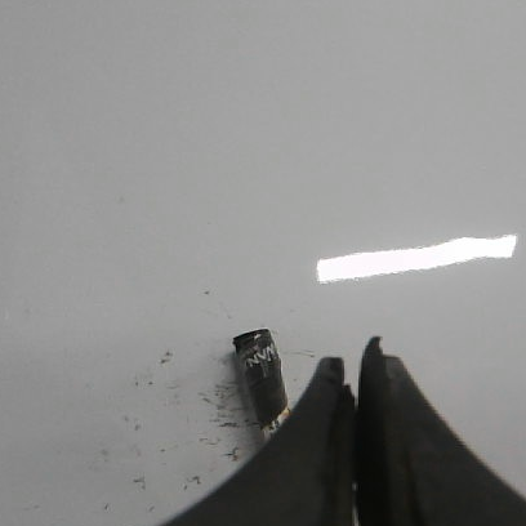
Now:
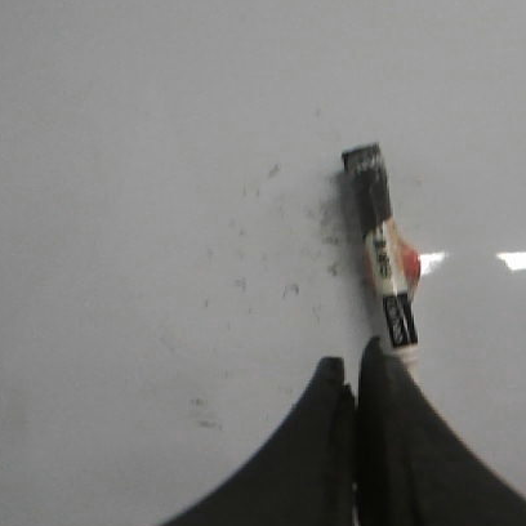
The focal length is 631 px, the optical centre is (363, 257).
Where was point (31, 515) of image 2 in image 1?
out of view
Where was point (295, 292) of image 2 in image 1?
[195, 476]
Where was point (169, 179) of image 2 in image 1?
[56, 377]
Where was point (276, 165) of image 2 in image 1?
[168, 352]
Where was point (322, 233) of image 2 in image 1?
[219, 415]
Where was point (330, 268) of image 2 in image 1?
[229, 449]
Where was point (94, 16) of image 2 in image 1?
out of view
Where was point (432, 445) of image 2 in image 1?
on the gripper
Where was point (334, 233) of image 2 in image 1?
[231, 414]
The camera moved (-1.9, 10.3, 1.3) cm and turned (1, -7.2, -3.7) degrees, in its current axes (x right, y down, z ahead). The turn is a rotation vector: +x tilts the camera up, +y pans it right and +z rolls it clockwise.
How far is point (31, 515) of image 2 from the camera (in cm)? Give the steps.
In image 1: out of view, so can't triangulate
Depth: about 34.6 cm
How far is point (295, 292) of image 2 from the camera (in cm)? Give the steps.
In image 1: (195, 476)
Lens distortion: small
Corrected for the turn = (195, 476) rotated by (-1, 7.2, 3.7) degrees = (263, 474)
Disparity in y = 474 - 292 = 182 px
Pixels from centre = 474 - 257 = 217 px
Depth = (focal length * move down - pixels from centre * move ahead) / disparity = (631 * 10.3 - 217 * 1.3) / 182 = (6499.3 - 282.1) / 182 = 6217.2 / 182 = 34.2 cm
